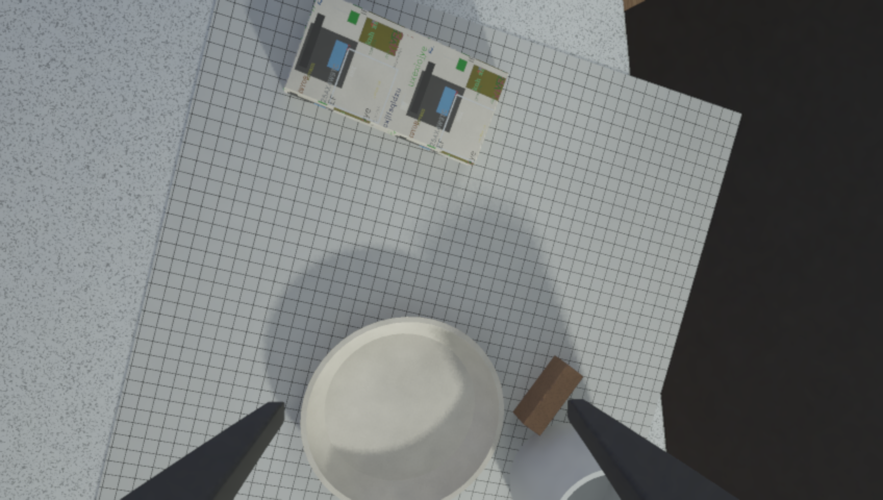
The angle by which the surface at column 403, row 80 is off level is 0°.
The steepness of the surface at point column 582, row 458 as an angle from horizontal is 90°.
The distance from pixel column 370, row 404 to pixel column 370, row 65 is 22 centimetres.
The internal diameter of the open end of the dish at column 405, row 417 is 13 centimetres.
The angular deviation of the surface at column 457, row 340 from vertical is 32°.
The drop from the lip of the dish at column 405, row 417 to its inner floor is 2 centimetres.
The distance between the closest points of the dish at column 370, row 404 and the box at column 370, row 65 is 10 centimetres.
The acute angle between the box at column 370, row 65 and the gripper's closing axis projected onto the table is 21°.
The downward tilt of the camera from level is 76°.
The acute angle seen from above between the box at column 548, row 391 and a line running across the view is 52°.
